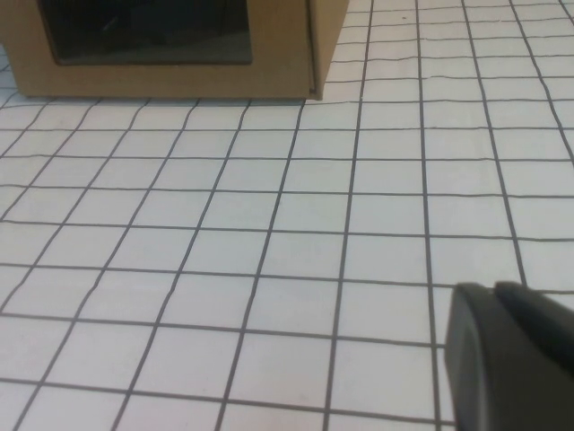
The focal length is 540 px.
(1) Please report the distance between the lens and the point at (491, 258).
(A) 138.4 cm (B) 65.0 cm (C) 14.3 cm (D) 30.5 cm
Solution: D
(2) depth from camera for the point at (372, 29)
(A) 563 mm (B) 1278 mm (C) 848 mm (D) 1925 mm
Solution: A
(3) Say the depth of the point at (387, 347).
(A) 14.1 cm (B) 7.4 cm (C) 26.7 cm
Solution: C
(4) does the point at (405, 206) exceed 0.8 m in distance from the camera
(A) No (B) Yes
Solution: A
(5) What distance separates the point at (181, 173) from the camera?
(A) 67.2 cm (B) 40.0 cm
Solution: B
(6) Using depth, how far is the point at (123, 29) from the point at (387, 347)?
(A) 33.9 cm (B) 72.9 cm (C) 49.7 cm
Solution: A
